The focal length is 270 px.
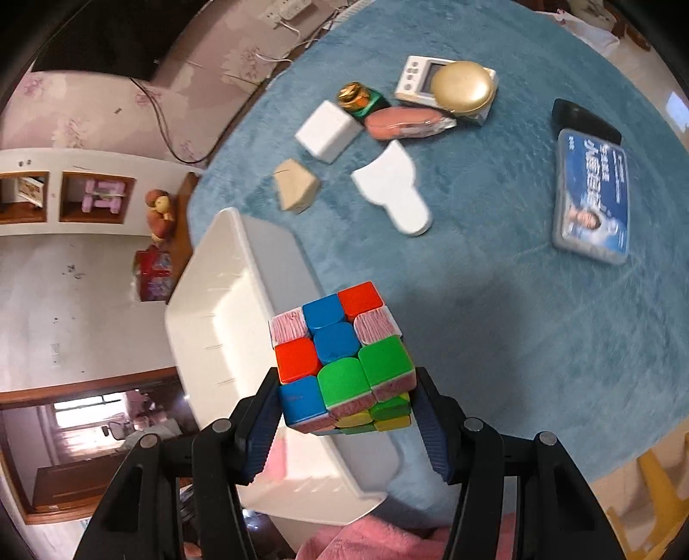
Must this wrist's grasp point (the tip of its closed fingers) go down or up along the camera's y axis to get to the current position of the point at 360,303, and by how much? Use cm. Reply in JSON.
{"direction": "up", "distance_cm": 3.7}

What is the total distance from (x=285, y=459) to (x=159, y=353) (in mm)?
2102

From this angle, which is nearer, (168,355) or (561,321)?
(561,321)

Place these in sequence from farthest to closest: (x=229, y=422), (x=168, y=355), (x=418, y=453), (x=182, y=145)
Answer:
(x=168, y=355), (x=182, y=145), (x=418, y=453), (x=229, y=422)

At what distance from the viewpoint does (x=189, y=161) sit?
0.995 meters

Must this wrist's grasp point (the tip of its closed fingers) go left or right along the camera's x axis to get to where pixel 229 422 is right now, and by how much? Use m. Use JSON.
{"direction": "left", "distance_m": 0.039}

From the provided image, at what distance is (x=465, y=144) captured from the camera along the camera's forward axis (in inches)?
7.27

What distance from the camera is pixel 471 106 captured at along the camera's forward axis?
5.78 inches

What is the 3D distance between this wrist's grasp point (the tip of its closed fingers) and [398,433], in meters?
0.148

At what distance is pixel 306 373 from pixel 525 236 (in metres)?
0.185

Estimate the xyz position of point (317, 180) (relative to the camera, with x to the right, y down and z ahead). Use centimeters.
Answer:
(-3.4, -13.3, 26.2)

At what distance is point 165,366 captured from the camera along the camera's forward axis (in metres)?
1.797

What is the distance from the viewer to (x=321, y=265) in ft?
0.906

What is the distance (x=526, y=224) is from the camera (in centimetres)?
16.6

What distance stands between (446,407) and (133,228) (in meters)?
1.529

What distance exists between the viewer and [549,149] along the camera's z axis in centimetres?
14.3

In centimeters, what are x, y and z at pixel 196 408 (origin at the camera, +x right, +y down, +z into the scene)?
(-21.9, 14.9, 31.5)

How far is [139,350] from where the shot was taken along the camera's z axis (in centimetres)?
164.7

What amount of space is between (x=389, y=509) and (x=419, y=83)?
0.456 meters

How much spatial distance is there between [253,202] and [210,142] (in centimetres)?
103.8

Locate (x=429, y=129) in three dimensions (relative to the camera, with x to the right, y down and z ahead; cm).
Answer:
(6.9, -15.0, 18.4)

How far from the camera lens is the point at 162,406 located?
2.540 meters

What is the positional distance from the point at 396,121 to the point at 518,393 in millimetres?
255

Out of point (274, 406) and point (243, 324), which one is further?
point (243, 324)

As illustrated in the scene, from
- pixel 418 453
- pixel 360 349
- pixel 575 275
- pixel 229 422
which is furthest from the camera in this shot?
pixel 418 453

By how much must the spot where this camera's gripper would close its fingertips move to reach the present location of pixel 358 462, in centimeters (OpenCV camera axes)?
(0.7, 8.9, 5.6)

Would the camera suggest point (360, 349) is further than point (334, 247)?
No
